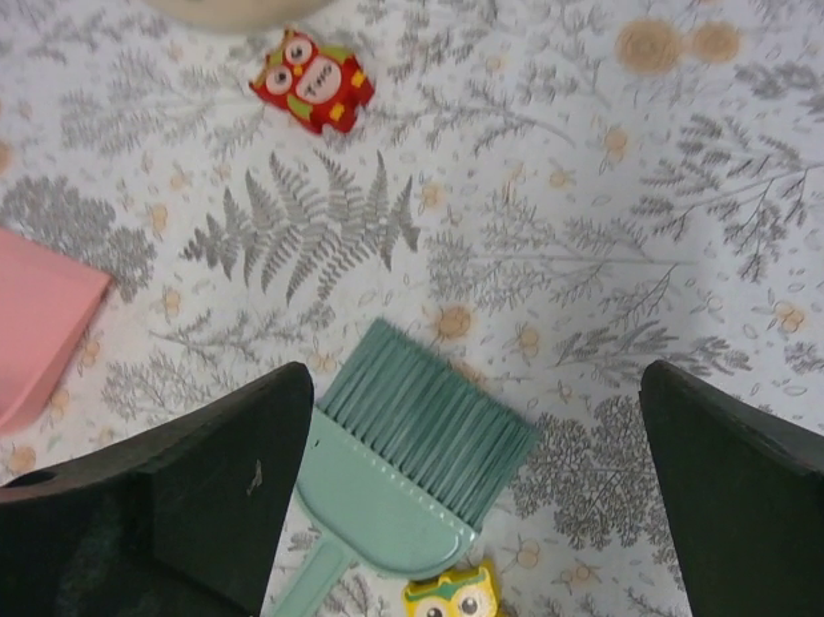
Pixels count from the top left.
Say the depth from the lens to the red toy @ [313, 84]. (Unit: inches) 14.2
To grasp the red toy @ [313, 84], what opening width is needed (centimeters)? 6.7
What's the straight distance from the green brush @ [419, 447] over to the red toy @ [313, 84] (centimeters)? 23.3
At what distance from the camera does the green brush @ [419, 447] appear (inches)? 12.9
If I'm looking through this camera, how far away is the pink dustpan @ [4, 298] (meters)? 0.379
